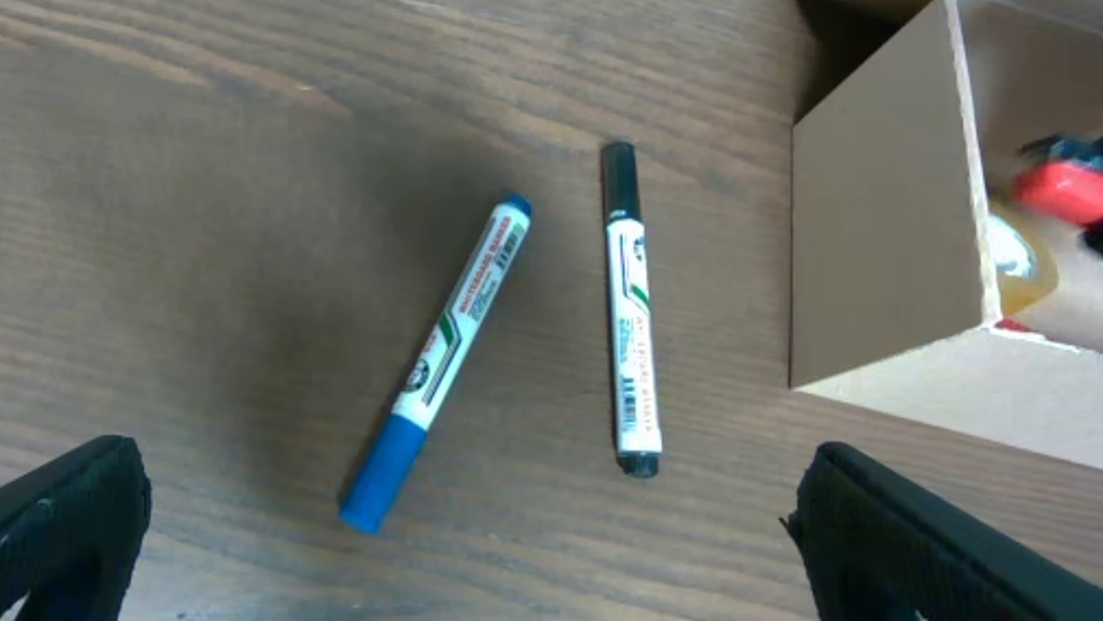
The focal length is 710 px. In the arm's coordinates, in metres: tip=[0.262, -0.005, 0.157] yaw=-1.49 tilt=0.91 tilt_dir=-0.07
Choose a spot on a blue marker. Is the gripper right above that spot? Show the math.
Blue marker: at (383, 475)
Going straight down, the gripper lands at: (374, 527)
Offset right in the image ≈ 0.002 m
Offset up in the image ≈ 0.016 m
Image right, in the arm's axes = (cos(yaw), sin(yaw)) = (cos(-1.49), sin(-1.49)) = (0.081, -0.997)
Image up, in the arm's axes = (-sin(yaw), cos(yaw)) = (0.997, 0.081)
Move = offset right · image right + offset up · image up = 0.002 · (0.081, -0.997) + 0.016 · (0.997, 0.081) = (0.016, -0.001) m
New position = tip + move = (0.262, -0.005) + (0.016, -0.001) = (0.278, -0.006) m
Distance to move = √(0.016² + (-0.001)²) = 0.016 m
Lined up (within 0.02 m)? 0.016 < 0.02, so yes
